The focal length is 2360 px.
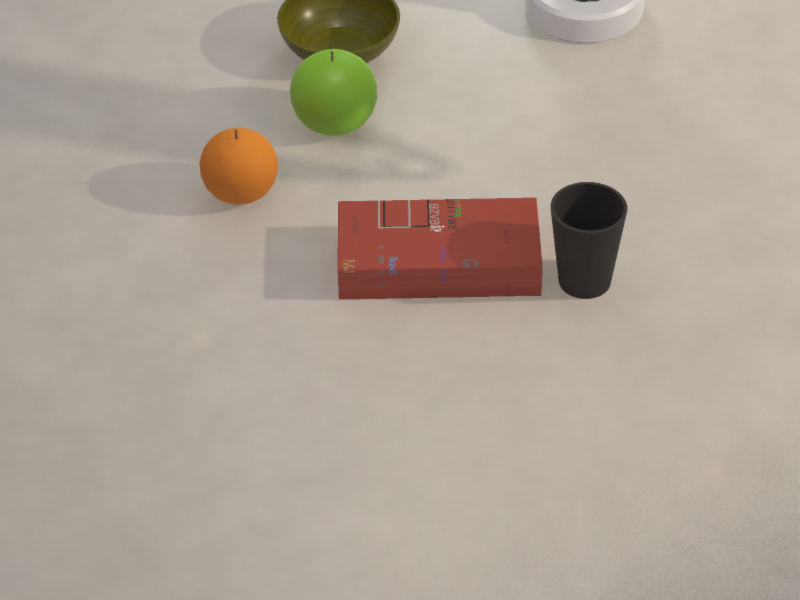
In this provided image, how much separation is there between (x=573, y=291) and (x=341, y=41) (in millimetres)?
423

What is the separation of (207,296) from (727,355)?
1.503 feet

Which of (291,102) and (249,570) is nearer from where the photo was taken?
(249,570)

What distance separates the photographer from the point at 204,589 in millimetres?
1842

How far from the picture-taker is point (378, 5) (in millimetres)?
2342

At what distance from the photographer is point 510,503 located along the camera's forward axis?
190.3 cm

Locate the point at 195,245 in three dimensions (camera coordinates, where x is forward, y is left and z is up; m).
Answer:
(2.130, 0.185, 0.049)

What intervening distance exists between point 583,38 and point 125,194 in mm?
487

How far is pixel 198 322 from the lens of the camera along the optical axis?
81.04 inches

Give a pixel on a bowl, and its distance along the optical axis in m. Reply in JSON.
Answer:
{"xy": [339, 26], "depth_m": 2.355}

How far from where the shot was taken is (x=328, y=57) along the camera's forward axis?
2203 mm

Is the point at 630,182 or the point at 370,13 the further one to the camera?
the point at 370,13

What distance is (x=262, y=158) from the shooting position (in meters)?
2.132

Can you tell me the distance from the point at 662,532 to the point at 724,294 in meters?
0.284

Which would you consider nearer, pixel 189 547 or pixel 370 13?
pixel 189 547

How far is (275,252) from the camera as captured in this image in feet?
6.963

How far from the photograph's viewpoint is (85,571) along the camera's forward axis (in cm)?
185.7

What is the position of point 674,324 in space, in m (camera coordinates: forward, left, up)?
(2.049, -0.239, -0.021)
